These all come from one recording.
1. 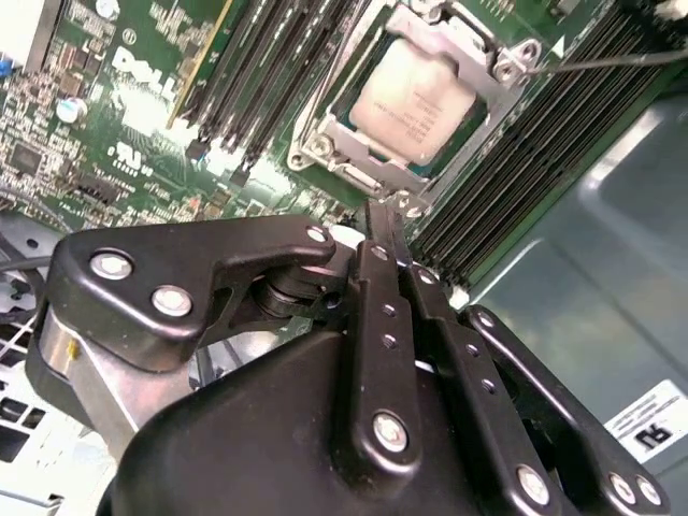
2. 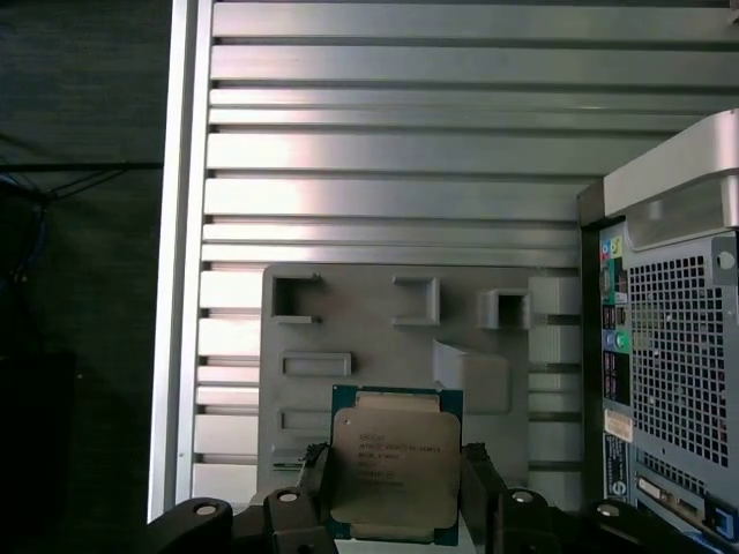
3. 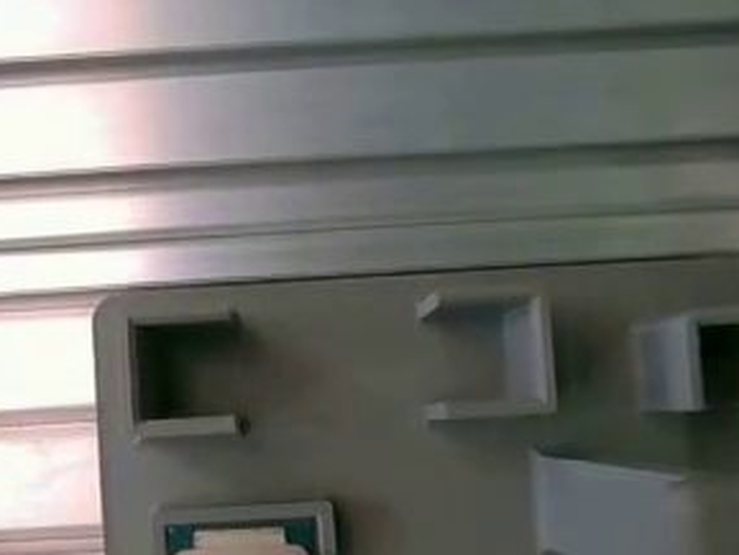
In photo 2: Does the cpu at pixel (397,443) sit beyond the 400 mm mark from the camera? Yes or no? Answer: no
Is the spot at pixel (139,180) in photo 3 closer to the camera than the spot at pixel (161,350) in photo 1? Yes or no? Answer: no
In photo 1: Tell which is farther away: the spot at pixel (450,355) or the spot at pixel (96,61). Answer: spot at pixel (96,61)
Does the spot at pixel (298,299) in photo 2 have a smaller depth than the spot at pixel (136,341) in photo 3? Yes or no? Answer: no
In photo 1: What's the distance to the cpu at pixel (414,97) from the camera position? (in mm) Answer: 177
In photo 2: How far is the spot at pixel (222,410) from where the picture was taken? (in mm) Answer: 379
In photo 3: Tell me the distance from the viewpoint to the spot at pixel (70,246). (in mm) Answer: 338
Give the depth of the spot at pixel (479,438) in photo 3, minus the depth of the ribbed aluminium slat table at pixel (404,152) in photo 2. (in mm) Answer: -55
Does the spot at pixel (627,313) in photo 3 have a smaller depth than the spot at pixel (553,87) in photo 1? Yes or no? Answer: no
